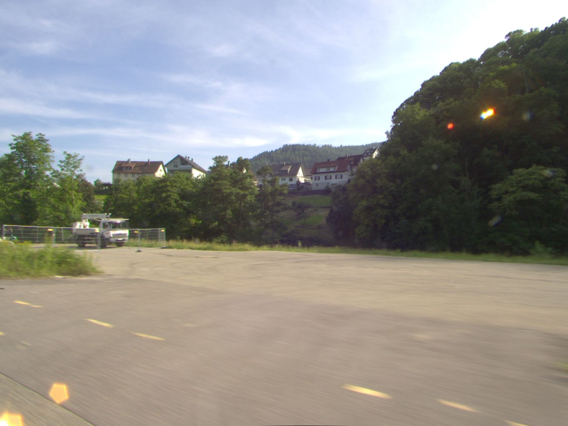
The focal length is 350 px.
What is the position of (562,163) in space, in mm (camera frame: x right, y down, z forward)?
(53086, -9130, 63397)

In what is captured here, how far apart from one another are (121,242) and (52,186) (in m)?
16.5

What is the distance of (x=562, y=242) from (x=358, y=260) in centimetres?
5352

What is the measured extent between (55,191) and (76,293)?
45718mm

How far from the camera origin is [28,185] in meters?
51.6

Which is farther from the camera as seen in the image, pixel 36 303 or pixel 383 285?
pixel 383 285

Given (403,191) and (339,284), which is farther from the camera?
(403,191)

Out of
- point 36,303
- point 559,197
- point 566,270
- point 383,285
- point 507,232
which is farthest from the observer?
point 559,197

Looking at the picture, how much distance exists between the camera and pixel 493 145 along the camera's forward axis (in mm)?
67667

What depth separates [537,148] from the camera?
6426 cm

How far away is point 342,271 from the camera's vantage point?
17.2 metres

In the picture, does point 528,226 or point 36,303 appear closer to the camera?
point 36,303

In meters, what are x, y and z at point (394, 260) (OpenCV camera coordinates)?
(7.27, 3.02, 22.46)

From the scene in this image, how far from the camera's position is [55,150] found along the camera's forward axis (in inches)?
2147

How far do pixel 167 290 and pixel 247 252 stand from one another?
21554 mm

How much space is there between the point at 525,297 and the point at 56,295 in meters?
12.3

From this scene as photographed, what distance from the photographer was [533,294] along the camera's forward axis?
1021 centimetres

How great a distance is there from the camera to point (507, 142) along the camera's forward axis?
61.4 meters

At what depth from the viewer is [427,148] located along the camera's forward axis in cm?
6424

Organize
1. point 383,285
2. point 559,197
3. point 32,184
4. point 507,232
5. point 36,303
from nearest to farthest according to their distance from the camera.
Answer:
point 36,303 → point 383,285 → point 32,184 → point 507,232 → point 559,197

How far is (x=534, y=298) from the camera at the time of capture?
9545 mm

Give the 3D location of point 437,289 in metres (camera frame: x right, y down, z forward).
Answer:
(4.96, 2.39, 10.93)

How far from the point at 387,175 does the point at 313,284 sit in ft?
221
